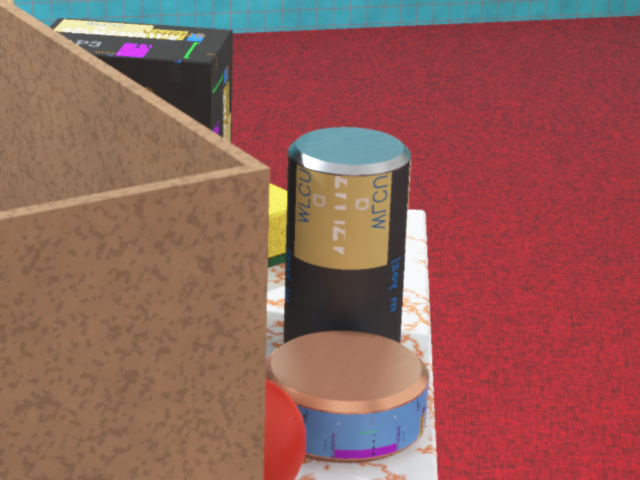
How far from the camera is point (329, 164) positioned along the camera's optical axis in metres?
0.89

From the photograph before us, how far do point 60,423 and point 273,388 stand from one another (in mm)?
211

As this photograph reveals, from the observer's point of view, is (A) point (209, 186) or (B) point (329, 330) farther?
(B) point (329, 330)

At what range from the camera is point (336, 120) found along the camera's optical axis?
3.25 m

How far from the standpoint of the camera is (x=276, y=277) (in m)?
1.04

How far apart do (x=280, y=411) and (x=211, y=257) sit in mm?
194

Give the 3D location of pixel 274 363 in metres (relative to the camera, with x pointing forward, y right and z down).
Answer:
(0.864, -0.023, 0.063)

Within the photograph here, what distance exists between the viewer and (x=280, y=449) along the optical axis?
0.78 m

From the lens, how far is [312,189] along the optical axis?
891 mm

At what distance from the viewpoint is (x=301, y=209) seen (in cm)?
90.1

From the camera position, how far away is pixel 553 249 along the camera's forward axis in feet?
8.90

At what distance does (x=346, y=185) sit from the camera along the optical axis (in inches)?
34.77

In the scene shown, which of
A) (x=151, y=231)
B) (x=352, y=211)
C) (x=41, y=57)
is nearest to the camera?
(x=151, y=231)

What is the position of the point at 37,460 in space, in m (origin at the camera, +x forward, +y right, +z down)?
(0.595, -0.099, 0.077)

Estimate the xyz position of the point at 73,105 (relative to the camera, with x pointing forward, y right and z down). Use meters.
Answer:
(0.731, -0.106, -0.058)

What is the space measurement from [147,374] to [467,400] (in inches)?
65.64

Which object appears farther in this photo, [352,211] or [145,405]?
[352,211]

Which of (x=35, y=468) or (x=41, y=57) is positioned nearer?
(x=35, y=468)

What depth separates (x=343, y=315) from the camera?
2.996ft

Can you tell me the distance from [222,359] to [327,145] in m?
0.30

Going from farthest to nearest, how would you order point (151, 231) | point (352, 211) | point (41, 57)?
point (352, 211), point (41, 57), point (151, 231)

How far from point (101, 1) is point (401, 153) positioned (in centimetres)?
283.8

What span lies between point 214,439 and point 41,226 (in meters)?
0.12
